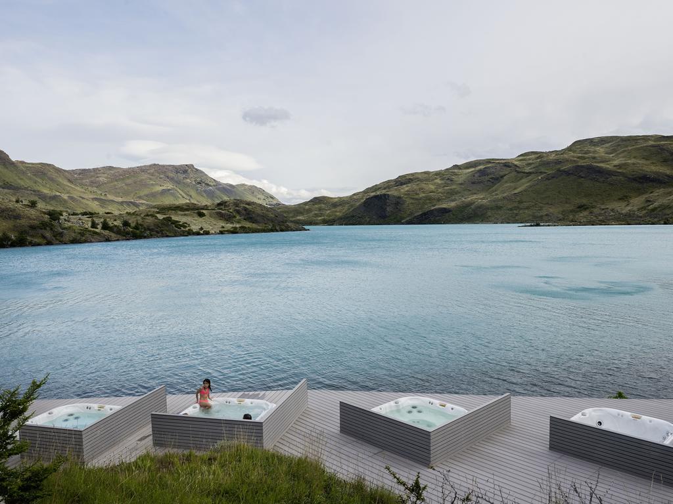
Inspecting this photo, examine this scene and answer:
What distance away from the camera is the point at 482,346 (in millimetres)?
23016

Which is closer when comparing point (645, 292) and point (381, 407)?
point (381, 407)

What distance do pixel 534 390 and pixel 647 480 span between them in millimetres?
8454

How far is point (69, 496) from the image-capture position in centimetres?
651

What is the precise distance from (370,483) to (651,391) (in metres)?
13.7

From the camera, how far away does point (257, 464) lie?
8289mm

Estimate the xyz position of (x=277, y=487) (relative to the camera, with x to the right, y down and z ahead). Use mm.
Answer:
(-962, 3865, 7168)

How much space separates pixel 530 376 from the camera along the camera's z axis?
724 inches

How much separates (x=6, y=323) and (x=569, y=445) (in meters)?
34.9

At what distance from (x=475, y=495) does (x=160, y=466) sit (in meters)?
5.93

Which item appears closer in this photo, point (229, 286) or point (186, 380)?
point (186, 380)

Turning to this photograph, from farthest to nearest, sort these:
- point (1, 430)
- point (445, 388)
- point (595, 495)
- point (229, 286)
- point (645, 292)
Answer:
point (229, 286) → point (645, 292) → point (445, 388) → point (595, 495) → point (1, 430)

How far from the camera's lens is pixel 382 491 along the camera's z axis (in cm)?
766

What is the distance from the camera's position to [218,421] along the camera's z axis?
9.97 metres

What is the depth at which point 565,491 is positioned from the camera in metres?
8.15

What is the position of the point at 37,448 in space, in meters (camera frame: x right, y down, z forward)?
(-6.55, 4.31, 9.59)

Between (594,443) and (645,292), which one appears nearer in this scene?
(594,443)

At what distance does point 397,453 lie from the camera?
9.62 meters

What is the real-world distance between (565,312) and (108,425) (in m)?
29.4

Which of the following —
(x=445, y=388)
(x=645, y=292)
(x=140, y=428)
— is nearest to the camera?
(x=140, y=428)

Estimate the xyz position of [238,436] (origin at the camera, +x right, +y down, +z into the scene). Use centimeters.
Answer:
(-220, 414, 980)

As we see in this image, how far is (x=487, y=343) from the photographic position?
23.5m

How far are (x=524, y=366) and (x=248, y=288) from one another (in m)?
30.6
